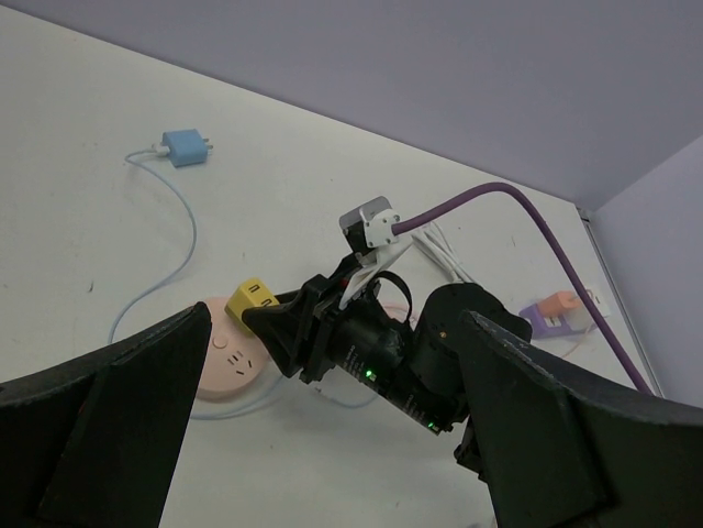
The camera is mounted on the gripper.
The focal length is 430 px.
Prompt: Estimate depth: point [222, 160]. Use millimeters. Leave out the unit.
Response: 591

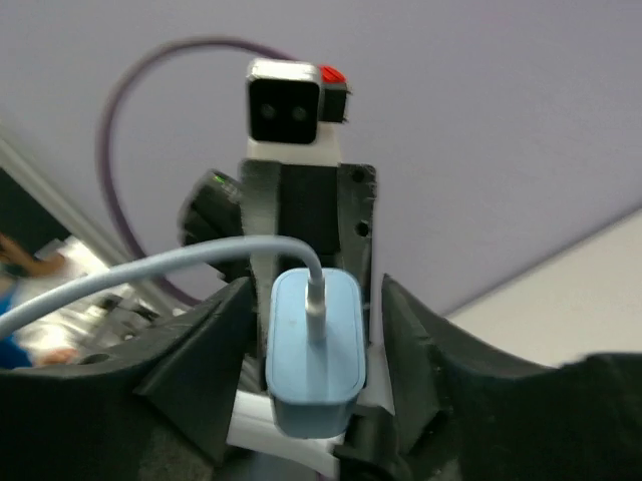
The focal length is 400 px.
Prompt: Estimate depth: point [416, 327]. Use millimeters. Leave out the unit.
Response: 95

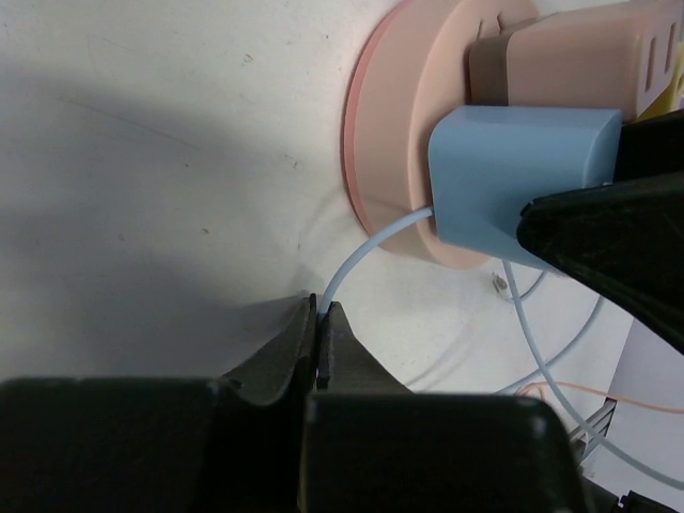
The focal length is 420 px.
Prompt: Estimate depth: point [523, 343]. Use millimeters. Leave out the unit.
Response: 321

